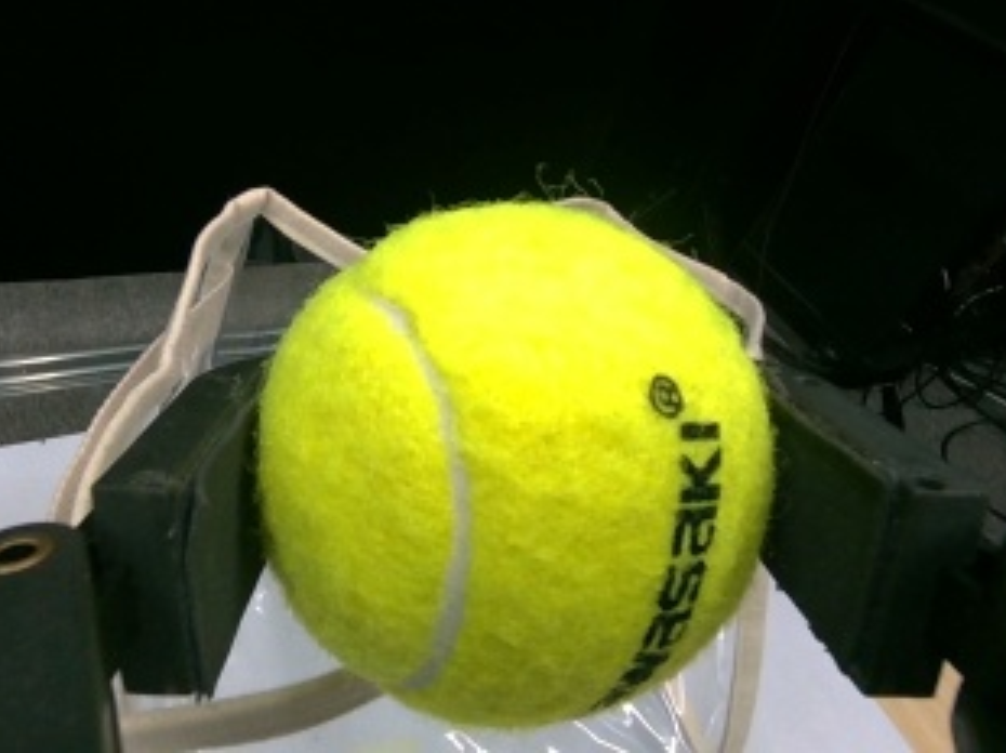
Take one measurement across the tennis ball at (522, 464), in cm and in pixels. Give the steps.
Actual size: about 5.8 cm
Edges: (257, 464), (770, 464)
Size in the image = 770 - 257 = 513 px
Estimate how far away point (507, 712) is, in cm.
7.7
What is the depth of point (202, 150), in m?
1.159
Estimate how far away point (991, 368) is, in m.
1.630
